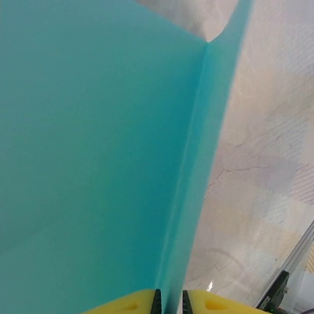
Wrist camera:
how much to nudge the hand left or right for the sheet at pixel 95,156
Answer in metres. Approximately 0.028 metres left.
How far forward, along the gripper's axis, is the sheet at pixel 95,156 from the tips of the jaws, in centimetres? Approx. 4.1 centimetres.
